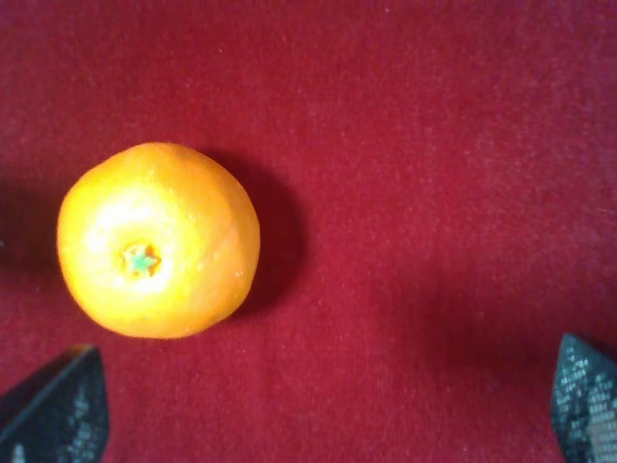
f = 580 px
Please check if the orange @ (159,226)'s width goes beyond 10 cm. Yes or no?
no
